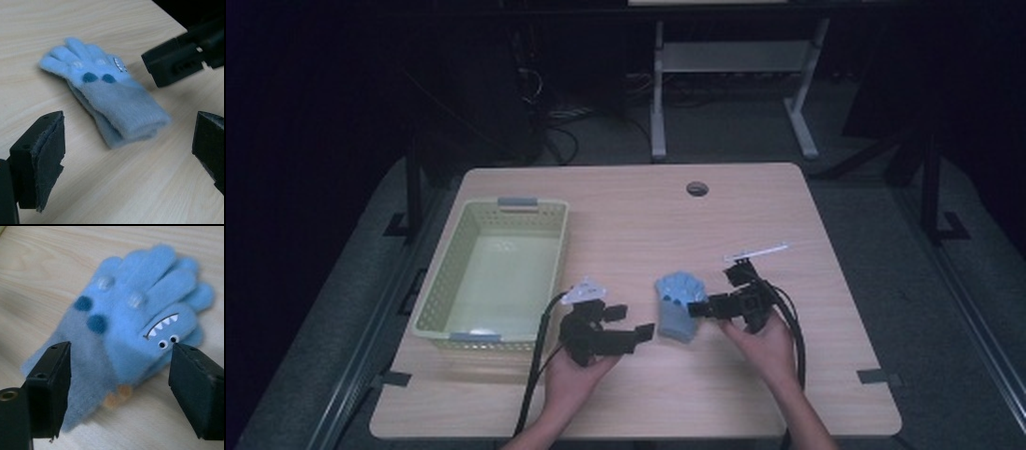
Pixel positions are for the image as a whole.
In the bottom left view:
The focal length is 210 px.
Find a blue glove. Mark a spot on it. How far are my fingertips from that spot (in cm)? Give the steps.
Where the fingertips would meet: pixel (116, 358), depth ≈ 11.2 cm
Blue glove: pixel (137, 322), depth ≈ 13.0 cm
Forward = object depth − fingertip depth = 13.0 − 11.2 = 1.8 cm
Right of the fingertips ≈ 1.5 cm
Down from the fingertips ≈ -2.0 cm
Straight-line distance = √(forward² + right² + down²) = √(1.8² + 1.5² + (-2.0)²) = 3.1 cm
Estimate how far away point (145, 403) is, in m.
0.133
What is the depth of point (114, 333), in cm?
13.3
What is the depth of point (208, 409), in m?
0.070
